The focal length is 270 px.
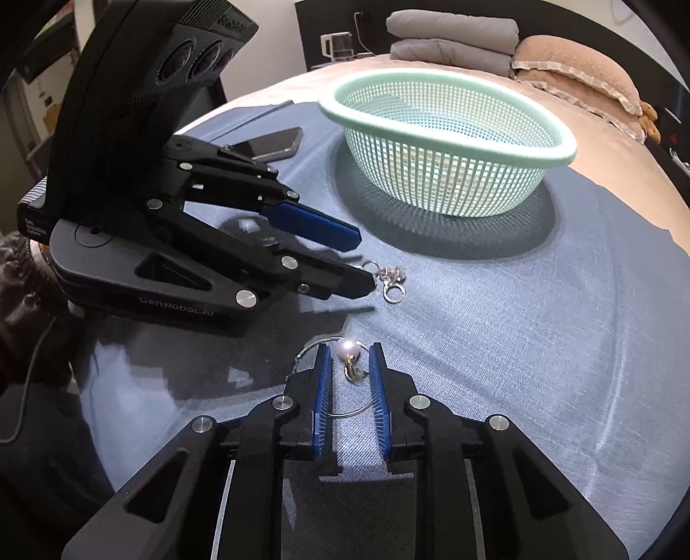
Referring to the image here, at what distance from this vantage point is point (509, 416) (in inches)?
3.83

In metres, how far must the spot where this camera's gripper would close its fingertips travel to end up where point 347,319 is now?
0.023

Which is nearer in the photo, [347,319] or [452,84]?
[347,319]

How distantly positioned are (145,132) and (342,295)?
0.370 feet

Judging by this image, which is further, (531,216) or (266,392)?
(531,216)

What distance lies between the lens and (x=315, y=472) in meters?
0.096

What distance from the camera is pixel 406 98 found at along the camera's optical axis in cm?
22.6

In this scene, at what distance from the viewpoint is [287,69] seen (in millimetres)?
1573

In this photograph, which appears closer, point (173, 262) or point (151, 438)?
point (173, 262)

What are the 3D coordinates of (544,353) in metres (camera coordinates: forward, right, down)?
(0.112, 0.109, 0.036)

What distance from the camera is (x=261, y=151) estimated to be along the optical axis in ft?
0.867

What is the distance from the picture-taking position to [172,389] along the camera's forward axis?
0.123m

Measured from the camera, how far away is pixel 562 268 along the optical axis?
0.139 meters

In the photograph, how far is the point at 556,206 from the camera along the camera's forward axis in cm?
17.3

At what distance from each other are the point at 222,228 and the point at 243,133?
0.255 m

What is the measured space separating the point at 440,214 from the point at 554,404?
14.8 centimetres

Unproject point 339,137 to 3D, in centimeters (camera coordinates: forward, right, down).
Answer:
(25.6, -0.6, -16.4)

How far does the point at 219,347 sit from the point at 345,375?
7.3 cm

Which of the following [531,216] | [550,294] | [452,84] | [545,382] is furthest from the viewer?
[452,84]

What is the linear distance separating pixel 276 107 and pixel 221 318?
0.486 m

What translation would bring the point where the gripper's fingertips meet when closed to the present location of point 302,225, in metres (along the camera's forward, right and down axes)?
(0.016, -0.025, -0.072)

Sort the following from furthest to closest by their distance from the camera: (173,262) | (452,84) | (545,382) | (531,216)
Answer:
(452,84) → (531,216) → (545,382) → (173,262)

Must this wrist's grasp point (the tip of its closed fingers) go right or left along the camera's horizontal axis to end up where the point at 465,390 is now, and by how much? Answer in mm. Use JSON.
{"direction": "right", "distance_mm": 56}

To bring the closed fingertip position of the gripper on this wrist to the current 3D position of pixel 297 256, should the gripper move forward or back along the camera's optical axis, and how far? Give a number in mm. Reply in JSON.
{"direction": "back", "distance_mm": 20}

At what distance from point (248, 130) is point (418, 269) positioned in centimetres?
36.9

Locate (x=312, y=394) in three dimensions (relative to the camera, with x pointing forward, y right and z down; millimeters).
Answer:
(82, -11, 35)

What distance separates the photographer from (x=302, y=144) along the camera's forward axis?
0.269 meters
